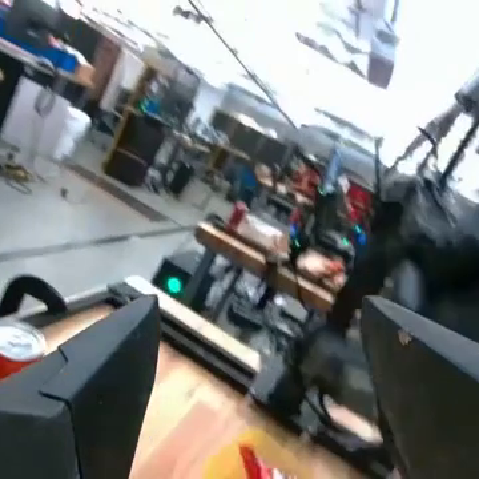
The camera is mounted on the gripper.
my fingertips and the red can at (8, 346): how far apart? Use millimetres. About 349 millimetres straight-line.
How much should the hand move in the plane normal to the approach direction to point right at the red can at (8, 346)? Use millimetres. You'd move 205 millimetres left and 162 millimetres down.
